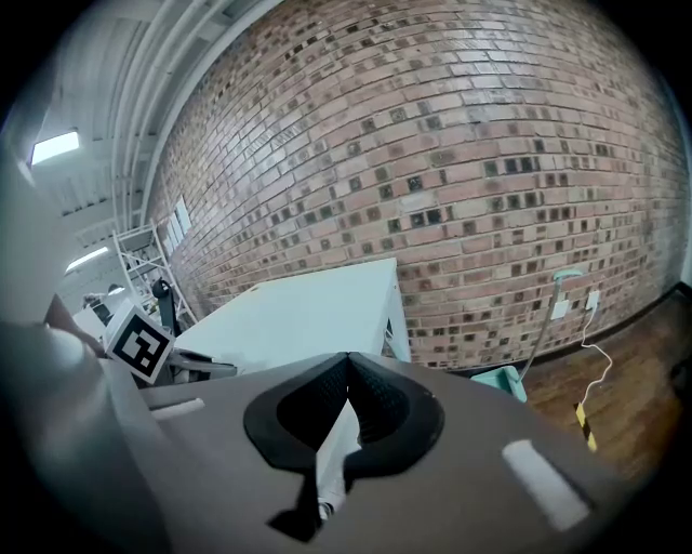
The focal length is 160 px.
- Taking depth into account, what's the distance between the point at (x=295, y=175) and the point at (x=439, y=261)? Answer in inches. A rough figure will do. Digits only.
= 25
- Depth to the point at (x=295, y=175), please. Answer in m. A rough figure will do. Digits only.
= 0.58
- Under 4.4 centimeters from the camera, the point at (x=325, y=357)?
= Nope.
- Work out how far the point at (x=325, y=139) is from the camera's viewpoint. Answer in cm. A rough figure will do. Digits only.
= 49
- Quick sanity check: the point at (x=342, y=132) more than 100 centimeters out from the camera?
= Nope.
